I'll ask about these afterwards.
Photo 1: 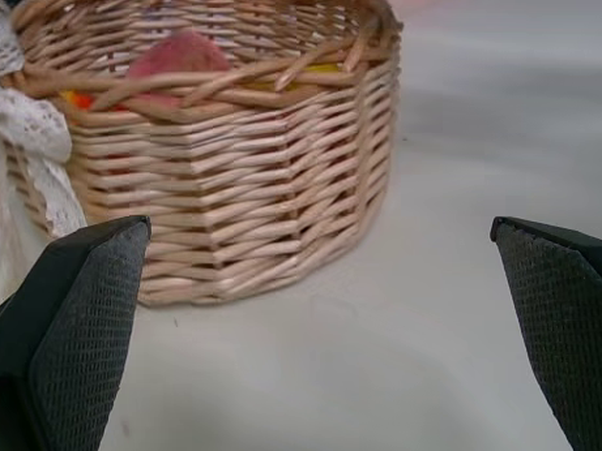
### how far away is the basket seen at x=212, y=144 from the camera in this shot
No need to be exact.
0.17 m

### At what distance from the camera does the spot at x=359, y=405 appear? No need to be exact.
0.18 m

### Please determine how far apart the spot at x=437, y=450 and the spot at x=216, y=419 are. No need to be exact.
0.07 m

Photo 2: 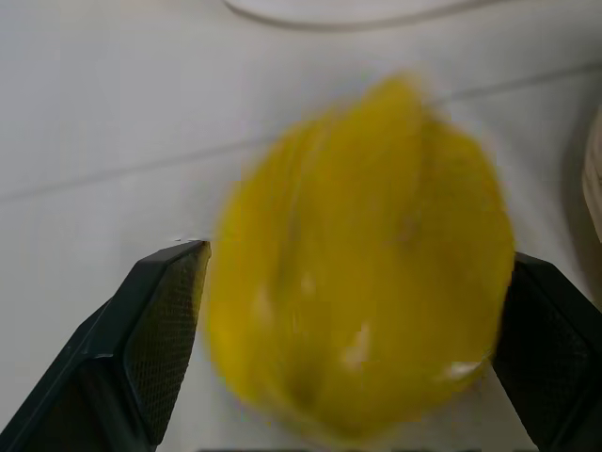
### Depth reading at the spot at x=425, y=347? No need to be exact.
0.07 m

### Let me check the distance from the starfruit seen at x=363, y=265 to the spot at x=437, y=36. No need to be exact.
0.16 m

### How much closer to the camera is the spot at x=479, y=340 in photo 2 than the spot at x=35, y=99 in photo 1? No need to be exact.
0.10 m

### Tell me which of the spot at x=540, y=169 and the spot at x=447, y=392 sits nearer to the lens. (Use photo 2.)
the spot at x=447, y=392

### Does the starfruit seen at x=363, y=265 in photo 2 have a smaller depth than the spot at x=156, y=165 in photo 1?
yes

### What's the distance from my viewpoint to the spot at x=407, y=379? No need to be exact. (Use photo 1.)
0.18 m

